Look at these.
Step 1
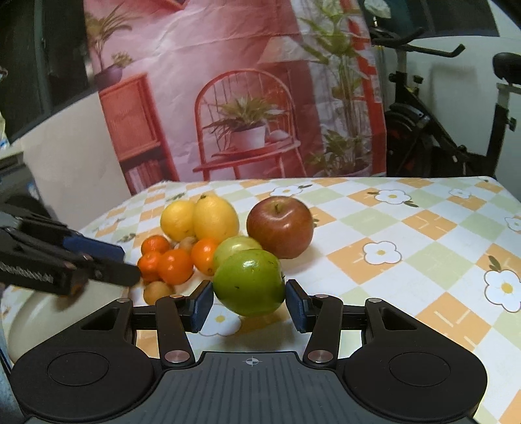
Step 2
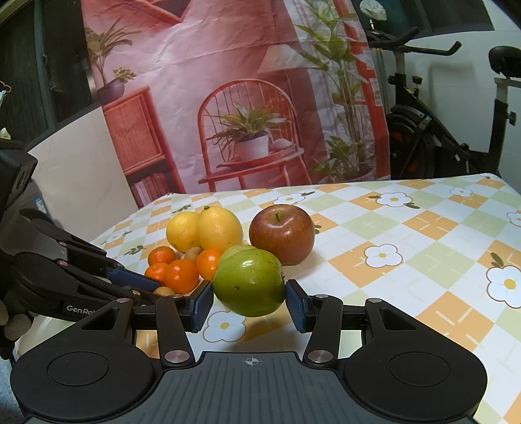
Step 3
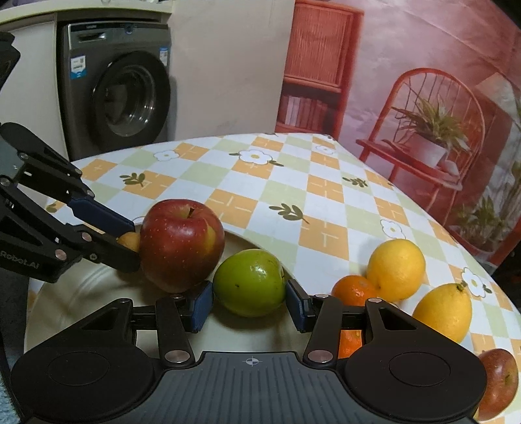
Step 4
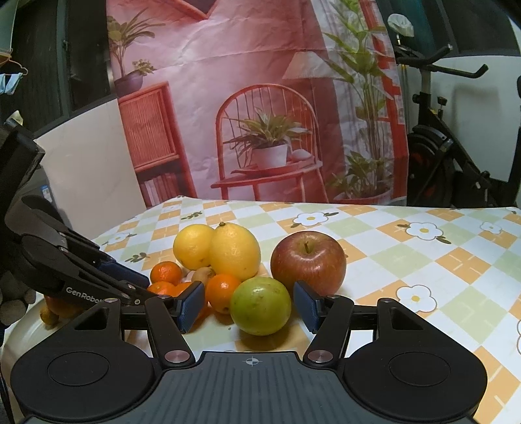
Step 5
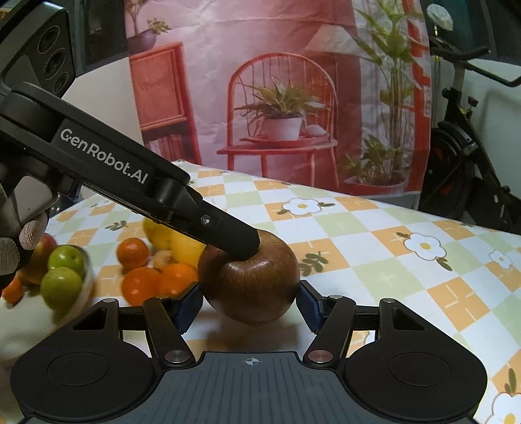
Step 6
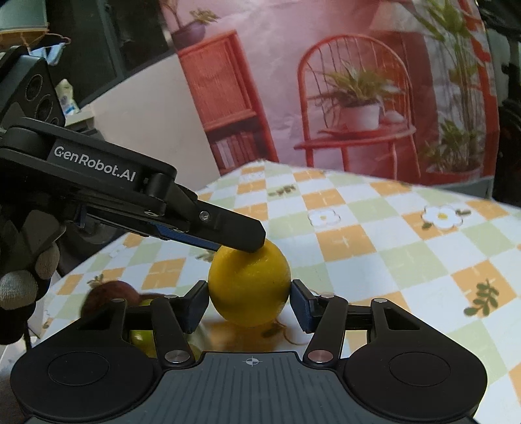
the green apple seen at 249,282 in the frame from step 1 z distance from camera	13.0 cm
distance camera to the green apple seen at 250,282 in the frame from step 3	13.0 cm
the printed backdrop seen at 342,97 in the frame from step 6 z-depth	64.4 cm
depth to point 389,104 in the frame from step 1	99.3 cm
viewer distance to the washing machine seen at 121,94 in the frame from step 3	88.9 cm
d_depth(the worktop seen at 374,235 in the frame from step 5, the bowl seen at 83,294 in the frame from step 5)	7.7 cm
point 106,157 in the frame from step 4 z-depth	103.8 cm
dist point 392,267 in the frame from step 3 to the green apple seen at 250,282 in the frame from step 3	12.2 cm
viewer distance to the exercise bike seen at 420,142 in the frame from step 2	90.2 cm
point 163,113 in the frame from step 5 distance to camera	74.7 cm
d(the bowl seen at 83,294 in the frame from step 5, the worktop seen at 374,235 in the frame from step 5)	31.3 cm
